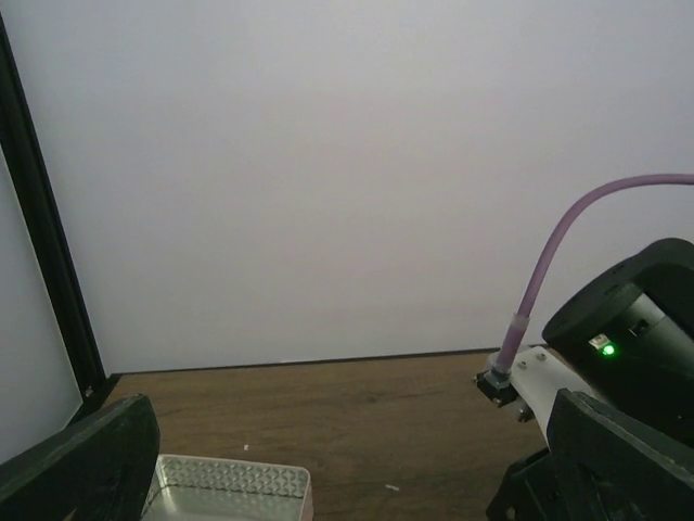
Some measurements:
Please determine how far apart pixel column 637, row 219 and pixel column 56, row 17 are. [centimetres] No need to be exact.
~86 cm

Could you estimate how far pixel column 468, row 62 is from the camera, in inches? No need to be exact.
~22 in

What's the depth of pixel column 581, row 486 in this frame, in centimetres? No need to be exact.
~8 cm

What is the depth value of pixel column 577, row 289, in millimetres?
~711 mm

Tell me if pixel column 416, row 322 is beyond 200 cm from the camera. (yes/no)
No

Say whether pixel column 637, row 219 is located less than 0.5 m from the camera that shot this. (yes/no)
No

